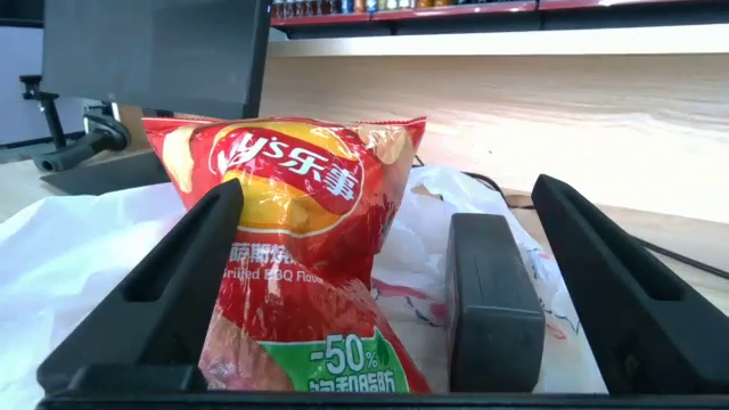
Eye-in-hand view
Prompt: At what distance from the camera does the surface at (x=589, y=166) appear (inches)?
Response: ~16.0 in

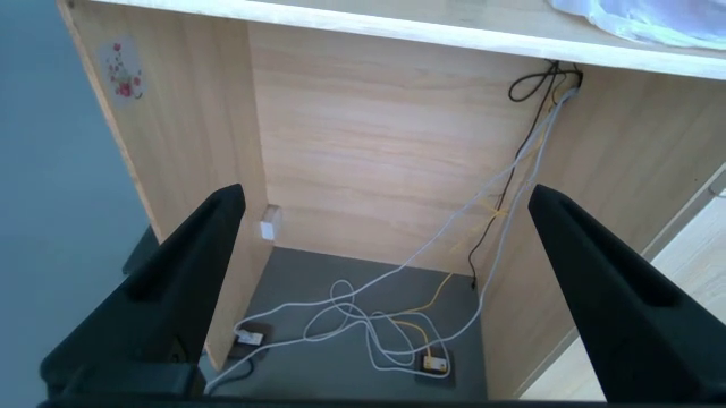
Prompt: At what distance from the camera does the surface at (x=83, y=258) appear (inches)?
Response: ~52.3 in

